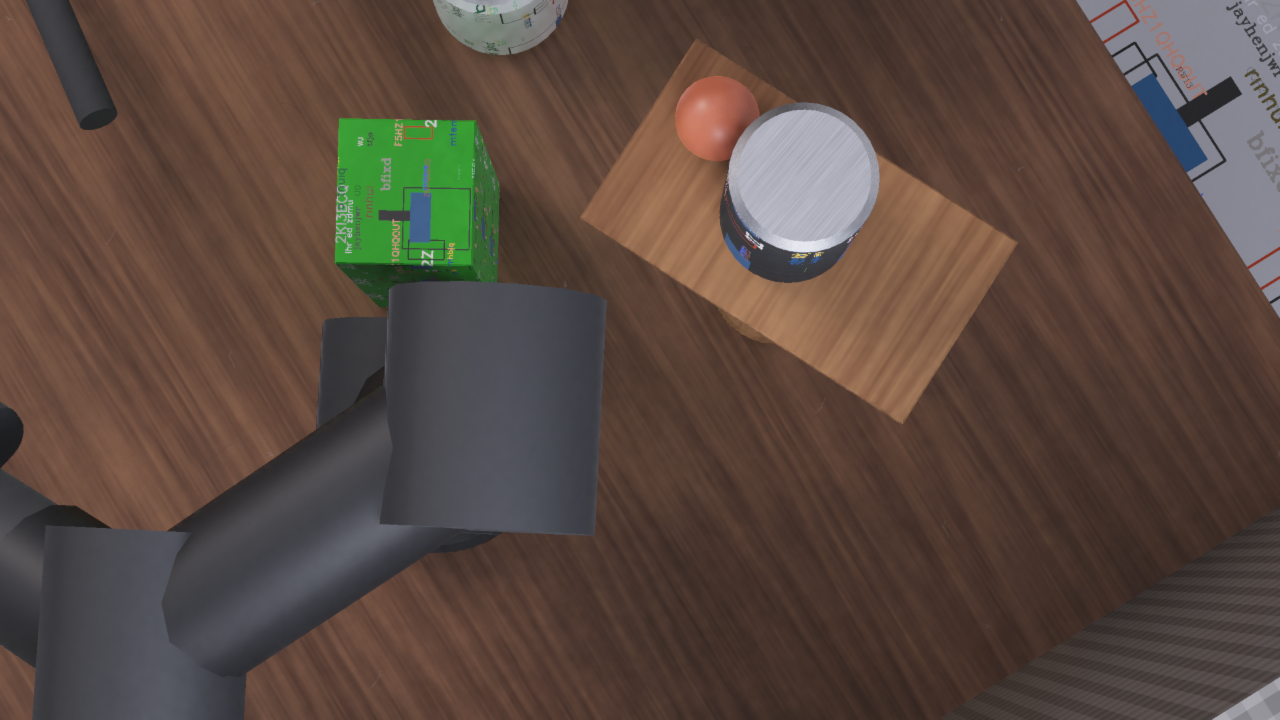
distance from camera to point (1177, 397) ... 1.36 m
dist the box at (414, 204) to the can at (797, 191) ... 0.22 m
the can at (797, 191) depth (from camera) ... 1.03 m
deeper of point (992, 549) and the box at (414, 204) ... Point (992, 549)
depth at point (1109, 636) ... 1.26 m
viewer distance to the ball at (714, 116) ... 1.12 m
